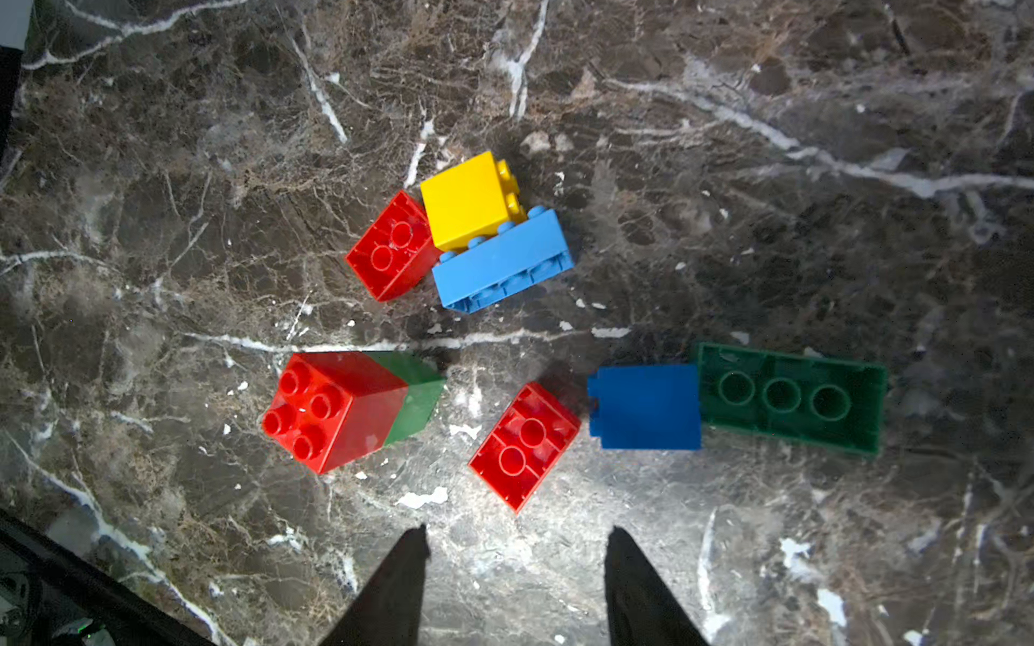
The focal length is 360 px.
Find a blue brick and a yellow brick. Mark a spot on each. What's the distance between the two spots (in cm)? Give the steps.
Blue brick: pixel (511, 261), depth ≈ 16.4 cm
Yellow brick: pixel (472, 194), depth ≈ 17.0 cm
Gap across the image ≈ 3.6 cm
Depth gap = 17.0 − 16.4 = 0.6 cm
Straight-line distance = √(gap across the image² + depth gap²) = √(3.6² + 0.6²) = 3.6 cm
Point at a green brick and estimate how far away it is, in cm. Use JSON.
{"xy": [809, 400], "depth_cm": 14.1}
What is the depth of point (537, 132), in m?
0.196
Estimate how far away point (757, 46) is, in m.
0.170
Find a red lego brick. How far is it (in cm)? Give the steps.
Position in the image: (536, 429)
Edge pixels: (492, 488), (557, 400)
Span in the image = √((557 − 492)² + (488 − 400)²) = 109 px
Actual span ≈ 5.0 cm
Depth = focal length × actual span ÷ span in the image = 360 × 5.0 ÷ 109 = 16.5 cm
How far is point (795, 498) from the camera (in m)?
0.160
